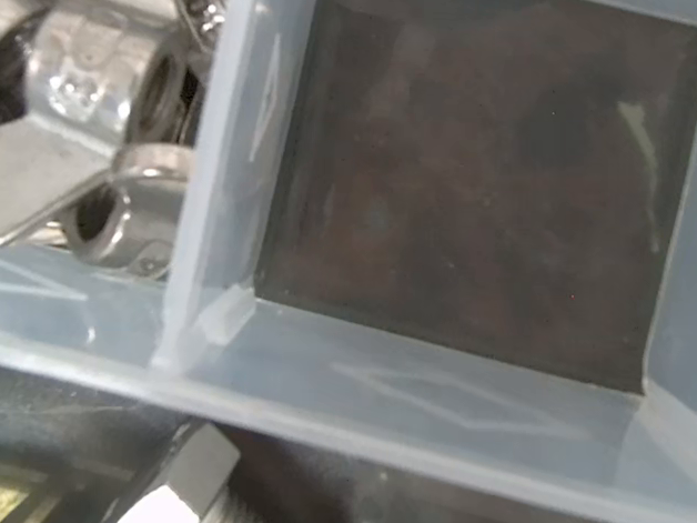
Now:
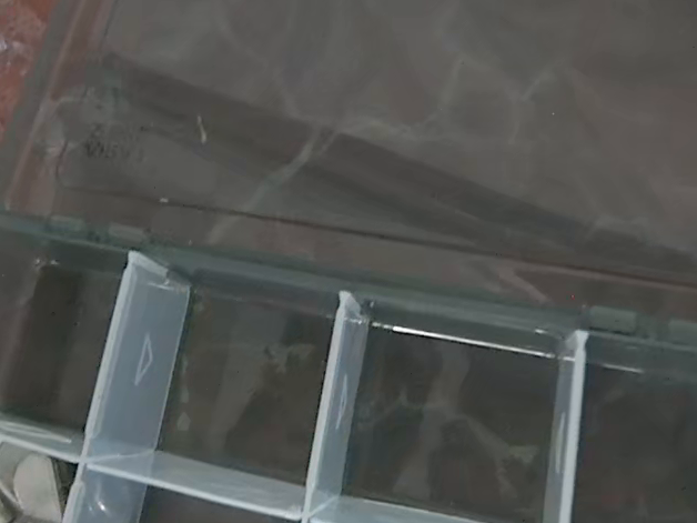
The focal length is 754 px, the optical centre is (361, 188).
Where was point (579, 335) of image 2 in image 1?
out of view
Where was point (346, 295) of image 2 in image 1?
out of view
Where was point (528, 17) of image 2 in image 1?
out of view
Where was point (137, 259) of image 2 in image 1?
out of view
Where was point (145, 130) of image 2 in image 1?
out of view
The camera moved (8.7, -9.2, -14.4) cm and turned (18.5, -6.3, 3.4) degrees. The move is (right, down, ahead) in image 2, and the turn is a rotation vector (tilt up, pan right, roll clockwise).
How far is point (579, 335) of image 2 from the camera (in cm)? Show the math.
Same point in image 1: out of view, so can't triangulate
Depth ≈ 22.3 cm
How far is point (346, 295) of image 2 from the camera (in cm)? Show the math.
Same point in image 1: out of view, so can't triangulate
Depth ≈ 23.6 cm
